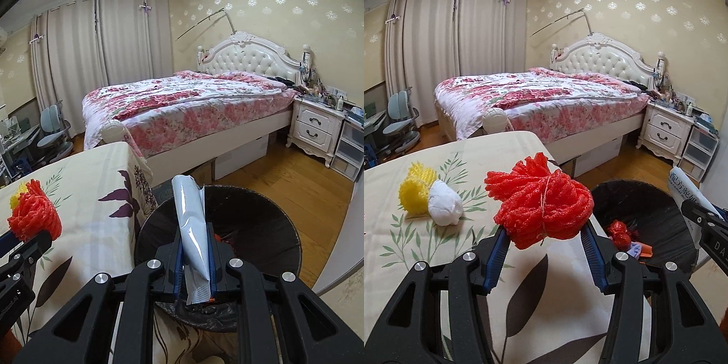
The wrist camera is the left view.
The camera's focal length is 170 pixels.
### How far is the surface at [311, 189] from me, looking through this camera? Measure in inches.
Its depth is about 42.0 inches.

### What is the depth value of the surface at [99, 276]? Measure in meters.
0.062 meters.

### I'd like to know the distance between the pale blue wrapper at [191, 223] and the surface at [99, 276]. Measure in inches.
My estimate is 2.5 inches.

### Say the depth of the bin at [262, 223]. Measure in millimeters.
311 millimeters.

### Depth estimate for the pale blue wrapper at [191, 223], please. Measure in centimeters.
Roughly 10.7 centimeters from the viewpoint.

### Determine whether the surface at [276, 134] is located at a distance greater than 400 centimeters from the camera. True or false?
false

